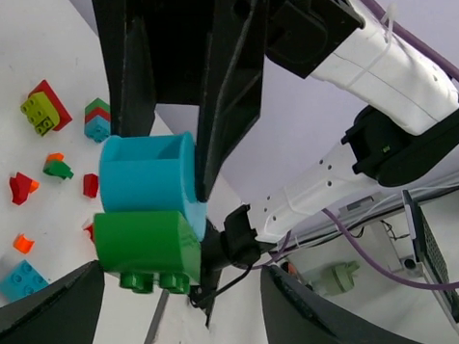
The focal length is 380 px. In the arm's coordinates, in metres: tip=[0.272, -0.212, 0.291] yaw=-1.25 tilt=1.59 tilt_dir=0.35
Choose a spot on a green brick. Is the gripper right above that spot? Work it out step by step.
Green brick: at (147, 244)
Spot straight below the gripper: (180, 269)
Gap right in the image ≈ -0.024 m
Gap up in the image ≈ -0.005 m, ignoring height (the point only appears above the landing spot because of the viewpoint)
Image right, in the arm's axes = (cos(yaw), sin(yaw)) = (cos(-1.25), sin(-1.25)) = (0.315, -0.949)
Image up, in the arm's axes = (-sin(yaw), cos(yaw)) = (0.949, 0.315)
Move = gap right × image right + gap up × image up = -0.024 × (0.315, -0.949) + (-0.005) × (0.949, 0.315) = (-0.012, 0.021) m
Goal = tip + move = (0.272, -0.212) + (-0.012, 0.021) = (0.260, -0.191) m
Distance to move = √((-0.012)² + 0.021²) = 0.024 m
Lined up (within 0.02 m)? 0.024 ≥ 0.02, so no
